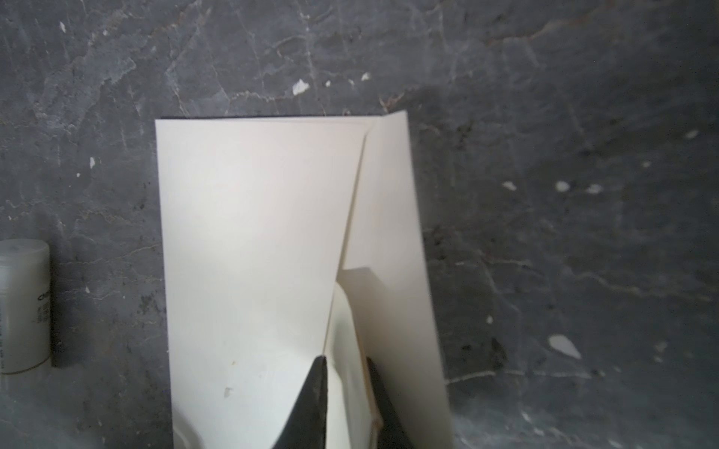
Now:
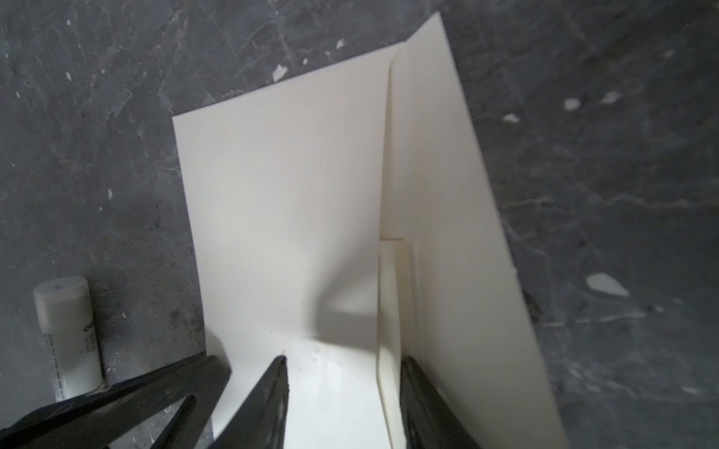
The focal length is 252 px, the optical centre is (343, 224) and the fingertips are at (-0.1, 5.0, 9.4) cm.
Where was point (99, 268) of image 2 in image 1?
[66, 236]
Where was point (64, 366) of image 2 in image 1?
[10, 335]
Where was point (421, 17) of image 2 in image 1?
[445, 74]
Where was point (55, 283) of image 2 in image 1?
[12, 244]
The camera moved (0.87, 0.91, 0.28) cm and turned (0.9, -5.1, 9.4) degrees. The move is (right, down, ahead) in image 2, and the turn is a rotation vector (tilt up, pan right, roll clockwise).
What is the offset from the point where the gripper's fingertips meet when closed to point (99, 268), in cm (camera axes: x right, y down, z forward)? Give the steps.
In image 1: (66, 236)
Lens distortion: small
With the camera's turn undone = (66, 236) rotated by (-0.9, 5.1, -9.4) degrees = (116, 278)
Shift in x = 116 - 99 = 17 px
Pixels from centre = 116 - 343 = -227 px
Depth = (focal length * move right - pixels from centre * move ahead) / shift = (252 * 0.87 - (-227) * 0.28) / 17 = (219.24 - (-63.56)) / 17 = 282.8 / 17 = 16.6 cm
Right of the camera ≈ -16.1 cm
Down from the camera ≈ 2.7 cm
Offset = (right, down, depth) - fingertips = (-16.1, 2.7, 16.6) - (-0.1, 5.0, 9.4) = (-16.0, -2.3, 7.2) cm
If I closed now, would that point be between the fingertips? no
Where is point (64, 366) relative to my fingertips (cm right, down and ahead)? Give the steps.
In image 1: (10, 335)
Lens distortion: small, but non-square pixels can throw off triangulation
Estimated depth ≈ 17.5 cm
Right of the camera ≈ -19.4 cm
Down from the camera ≈ 9.3 cm
Offset = (right, down, depth) - fingertips = (-19.4, 9.3, 17.5) - (-0.1, 5.0, 9.4) = (-19.3, 4.3, 8.1) cm
If I closed now, would that point be between the fingertips? no
